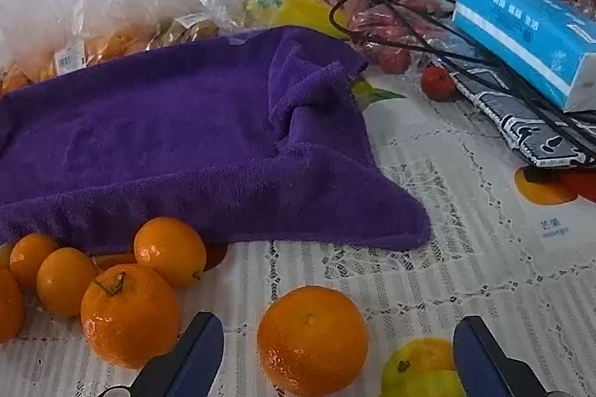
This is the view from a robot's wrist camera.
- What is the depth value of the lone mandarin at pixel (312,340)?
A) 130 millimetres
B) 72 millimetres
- A
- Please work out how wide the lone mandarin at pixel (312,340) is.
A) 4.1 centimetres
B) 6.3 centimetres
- A
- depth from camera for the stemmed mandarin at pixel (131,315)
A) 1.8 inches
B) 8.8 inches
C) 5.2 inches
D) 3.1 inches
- C
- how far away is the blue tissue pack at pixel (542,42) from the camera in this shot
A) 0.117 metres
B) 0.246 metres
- B
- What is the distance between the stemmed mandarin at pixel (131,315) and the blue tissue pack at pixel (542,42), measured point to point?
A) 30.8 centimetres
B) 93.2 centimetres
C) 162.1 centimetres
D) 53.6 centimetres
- A
